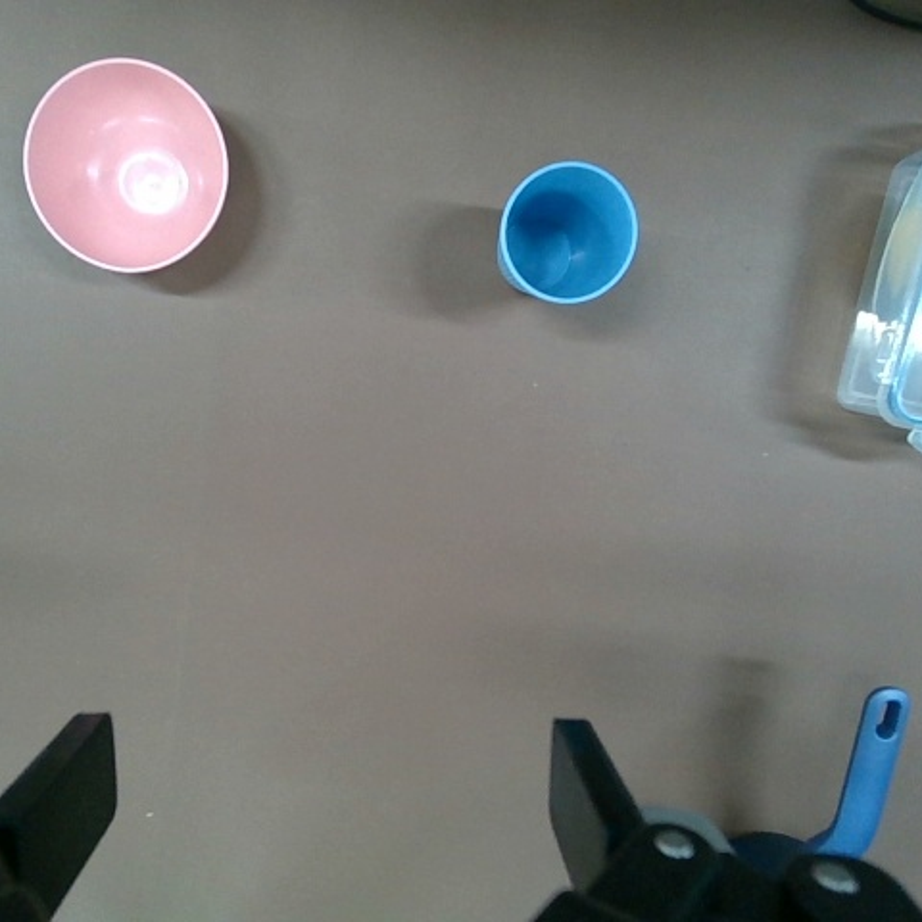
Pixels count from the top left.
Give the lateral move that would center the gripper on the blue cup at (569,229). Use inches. Right 5.6 inches.
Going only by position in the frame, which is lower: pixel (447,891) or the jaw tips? Pixel (447,891).
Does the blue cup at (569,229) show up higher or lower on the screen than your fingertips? Higher.
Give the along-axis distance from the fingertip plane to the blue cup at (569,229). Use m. 0.385 meters.
